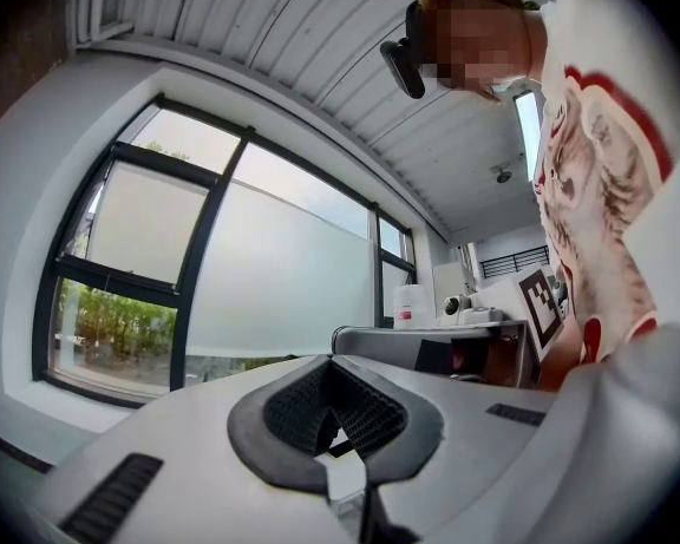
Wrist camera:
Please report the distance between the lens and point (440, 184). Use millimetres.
2307
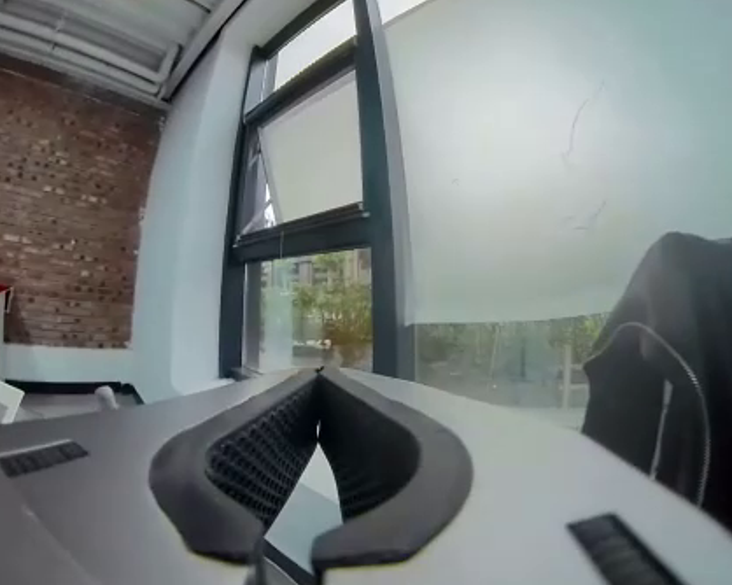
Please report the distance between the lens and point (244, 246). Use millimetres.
1252
